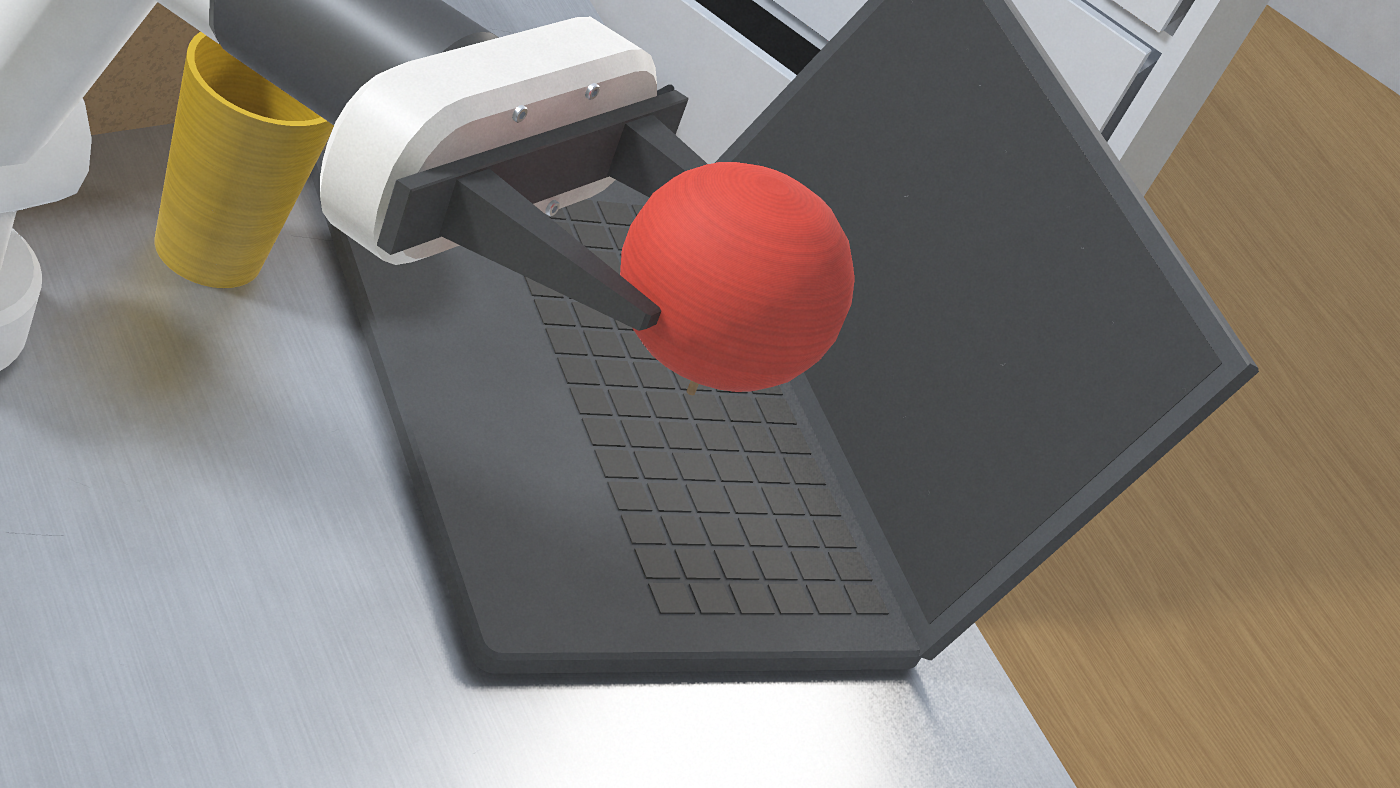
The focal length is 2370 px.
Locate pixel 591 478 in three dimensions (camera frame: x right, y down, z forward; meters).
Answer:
(-0.046, 0.036, 1.005)

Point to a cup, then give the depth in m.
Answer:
(231,168), 0.970 m

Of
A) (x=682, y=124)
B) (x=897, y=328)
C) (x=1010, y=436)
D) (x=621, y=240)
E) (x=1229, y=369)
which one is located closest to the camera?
(x=1229, y=369)

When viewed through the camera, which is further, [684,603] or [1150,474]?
[1150,474]

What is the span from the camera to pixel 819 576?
1.014 metres

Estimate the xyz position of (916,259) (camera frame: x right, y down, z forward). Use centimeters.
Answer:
(9.8, -6.1, 107.4)

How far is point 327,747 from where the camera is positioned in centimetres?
86.0

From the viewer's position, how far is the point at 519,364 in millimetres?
1042

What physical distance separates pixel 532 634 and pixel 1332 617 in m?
1.765

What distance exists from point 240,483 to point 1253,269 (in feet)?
7.405

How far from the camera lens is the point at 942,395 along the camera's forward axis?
3.408ft

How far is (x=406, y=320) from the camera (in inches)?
40.71

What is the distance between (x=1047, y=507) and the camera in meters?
0.980

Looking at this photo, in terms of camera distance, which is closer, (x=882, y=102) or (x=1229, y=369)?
(x=1229, y=369)

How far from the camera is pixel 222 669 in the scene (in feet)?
2.846

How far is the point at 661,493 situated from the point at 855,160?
0.207m

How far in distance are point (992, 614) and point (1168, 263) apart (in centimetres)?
136.2

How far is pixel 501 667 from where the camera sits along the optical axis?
2.998 feet
